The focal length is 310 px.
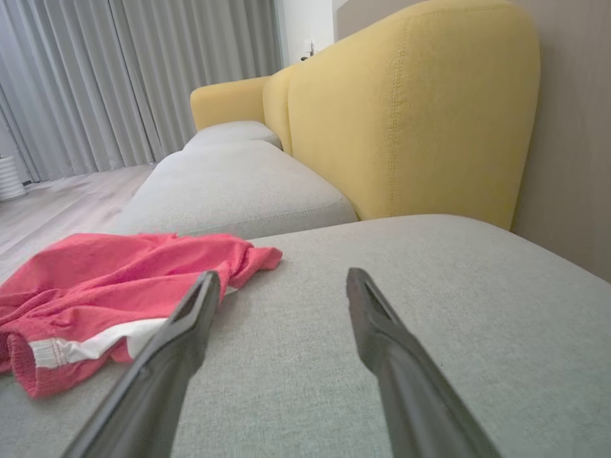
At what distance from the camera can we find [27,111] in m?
3.013

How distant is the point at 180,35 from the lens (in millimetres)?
3127

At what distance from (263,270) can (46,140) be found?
3995 millimetres

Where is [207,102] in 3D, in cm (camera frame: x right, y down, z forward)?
(-83.5, -107.9, 269.5)

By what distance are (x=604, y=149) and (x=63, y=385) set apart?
0.770 meters

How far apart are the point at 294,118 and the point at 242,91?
1.403m

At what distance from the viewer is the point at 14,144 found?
10.023 ft

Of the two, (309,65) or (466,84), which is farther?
(309,65)

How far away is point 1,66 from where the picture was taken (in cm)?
284.1

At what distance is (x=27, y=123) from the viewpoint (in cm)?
304.8

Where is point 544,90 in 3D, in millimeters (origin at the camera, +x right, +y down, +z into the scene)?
(438, -254, 619)

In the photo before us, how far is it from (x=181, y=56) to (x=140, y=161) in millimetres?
1171

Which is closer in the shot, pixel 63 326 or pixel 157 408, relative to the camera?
pixel 157 408

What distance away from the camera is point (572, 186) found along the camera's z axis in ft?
1.937

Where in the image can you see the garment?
[112,273]

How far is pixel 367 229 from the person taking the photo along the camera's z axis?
18.61 inches

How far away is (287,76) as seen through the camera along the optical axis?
1.595 metres

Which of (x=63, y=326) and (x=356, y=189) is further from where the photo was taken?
(x=356, y=189)
